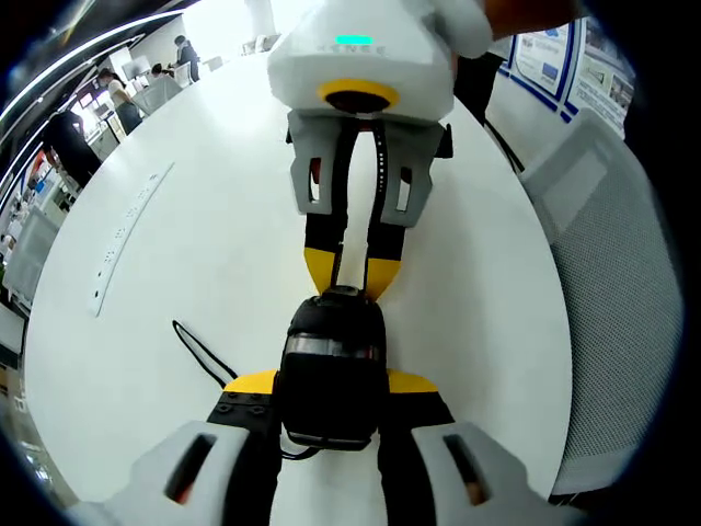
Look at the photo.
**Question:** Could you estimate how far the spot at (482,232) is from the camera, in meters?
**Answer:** around 0.205 meters

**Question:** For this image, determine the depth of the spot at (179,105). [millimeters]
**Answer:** around 552 millimeters

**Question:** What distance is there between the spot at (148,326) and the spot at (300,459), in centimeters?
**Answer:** around 19.2 centimeters

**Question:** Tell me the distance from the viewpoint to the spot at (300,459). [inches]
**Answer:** around 4.6 inches

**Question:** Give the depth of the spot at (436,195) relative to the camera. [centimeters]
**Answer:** around 23.0 centimeters

